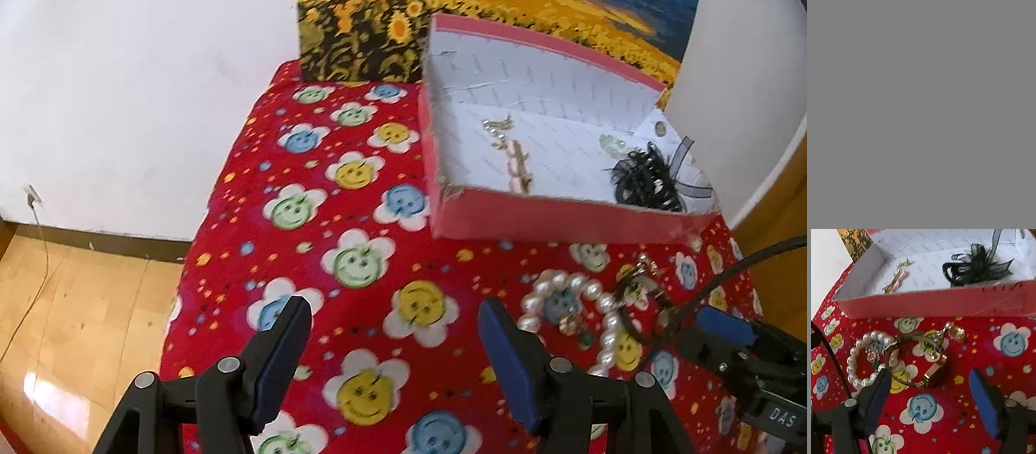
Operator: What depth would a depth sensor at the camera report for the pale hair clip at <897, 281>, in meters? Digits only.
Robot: 0.247
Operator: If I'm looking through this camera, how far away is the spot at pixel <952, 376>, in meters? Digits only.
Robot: 0.151
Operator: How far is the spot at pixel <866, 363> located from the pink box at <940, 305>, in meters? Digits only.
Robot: 0.114
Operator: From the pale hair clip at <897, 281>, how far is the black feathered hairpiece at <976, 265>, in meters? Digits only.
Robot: 0.134
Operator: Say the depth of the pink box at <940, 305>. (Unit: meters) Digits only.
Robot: 0.167
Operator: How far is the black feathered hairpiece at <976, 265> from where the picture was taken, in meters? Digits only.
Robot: 0.158
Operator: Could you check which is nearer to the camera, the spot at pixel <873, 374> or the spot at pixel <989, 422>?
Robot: spot at pixel <989, 422>
